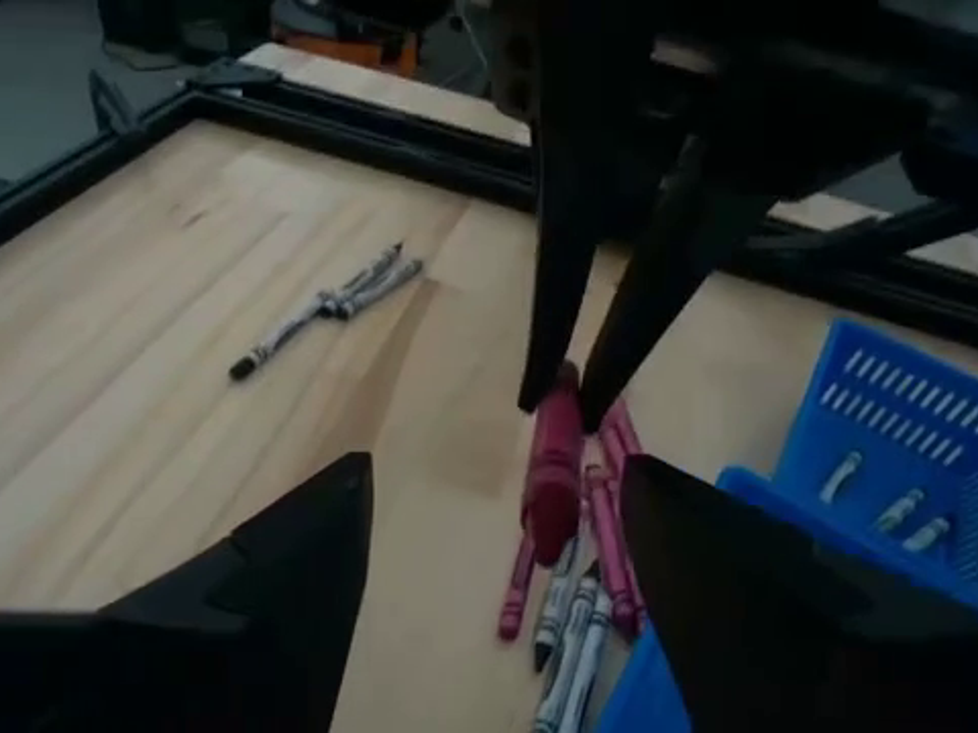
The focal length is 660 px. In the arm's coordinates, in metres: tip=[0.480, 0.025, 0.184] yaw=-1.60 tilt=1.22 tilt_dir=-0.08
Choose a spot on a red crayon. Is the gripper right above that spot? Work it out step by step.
Red crayon: pixel (549, 510)
Going straight down, the gripper lands: below the image
Gap right in the image ≈ 0.006 m
Gap up in the image ≈ -0.007 m, ignoring height (the point only appears above the landing spot because of the viewpoint)
Image right, in the arm's axes = (cos(yaw), sin(yaw)) = (cos(-1.60), sin(-1.60)) = (-0.029, -1.000)
Image up, in the arm's axes = (-sin(yaw), cos(yaw)) = (1.000, -0.029)
Move = gap right × image right + gap up × image up = 0.006 × (-0.029, -1.000) + (-0.007) × (1.000, -0.029) = (-0.007, -0.006) m
Goal = tip + move = (0.480, 0.025) + (-0.007, -0.006) = (0.473, 0.019) m
Length of the move = √((-0.007)² + (-0.006)²) = 0.009 m
Lined up (within 0.02 m)? 0.009 < 0.02, so yes
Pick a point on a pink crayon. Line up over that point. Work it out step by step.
Pink crayon: pixel (612, 556)
Going straight down, the gripper lands: below the image
Gap right in the image ≈ 0.092 m
Gap up in the image ≈ 0.106 m
Image right, in the arm's axes = (cos(yaw), sin(yaw)) = (cos(-1.60), sin(-1.60)) = (-0.029, -1.000)
Image up, in the arm's axes = (-sin(yaw), cos(yaw)) = (1.000, -0.029)
Move = gap right × image right + gap up × image up = 0.092 × (-0.029, -1.000) + 0.106 × (1.000, -0.029) = (0.103, -0.095) m
Goal = tip + move = (0.480, 0.025) + (0.103, -0.095) = (0.583, -0.070) m
Length of the move = √(0.103² + (-0.095)²) = 0.140 m
Already lined up (within 0.02 m)? 0.140 ≥ 0.02, so no
